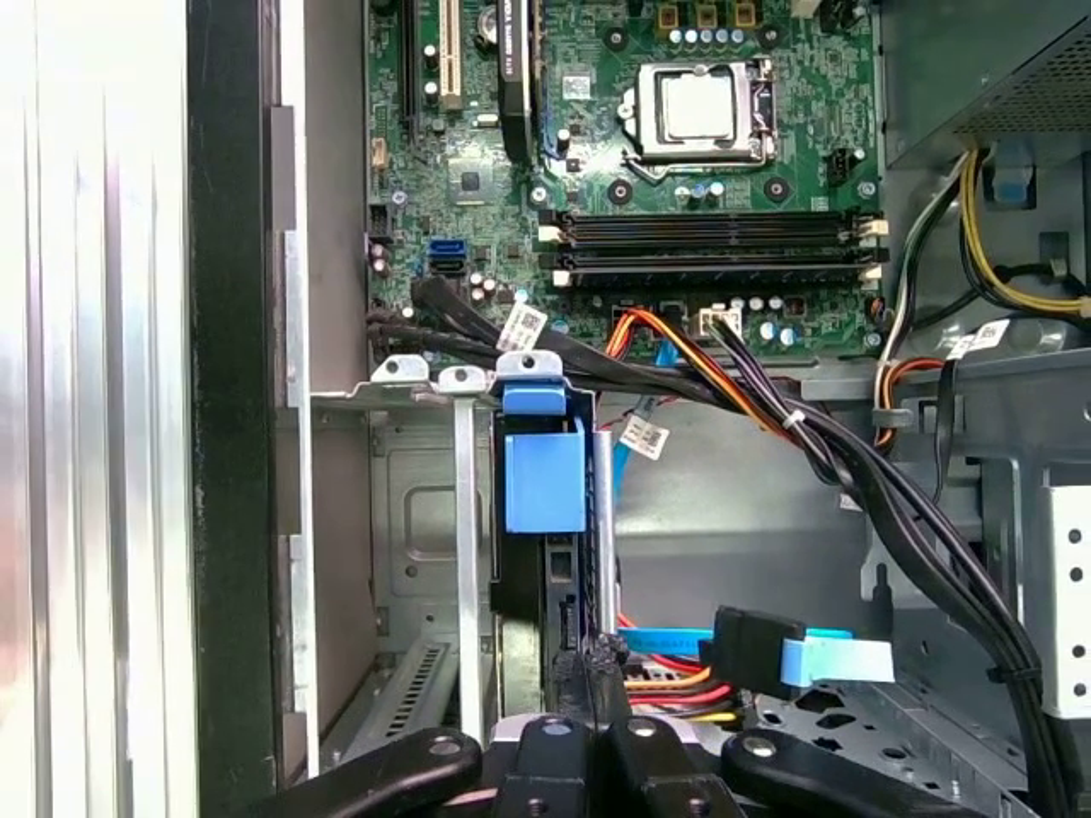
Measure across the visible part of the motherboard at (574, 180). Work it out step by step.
True size ~ 24.6 cm
Edge pixels: (367, 180), (878, 180)
Size in the image = 878 - 367 = 511 px
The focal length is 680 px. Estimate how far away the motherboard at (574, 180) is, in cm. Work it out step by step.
Depth = focal length * true size / size in the image = 680 * 24.6 / 511 = 32.7 cm
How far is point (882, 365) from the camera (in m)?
0.309
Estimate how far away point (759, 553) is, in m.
0.337
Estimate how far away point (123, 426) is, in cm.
33.6
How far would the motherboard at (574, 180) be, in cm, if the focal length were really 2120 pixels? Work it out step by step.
Depth = focal length * true size / size in the image = 2120 * 24.6 / 511 = 102.1 cm
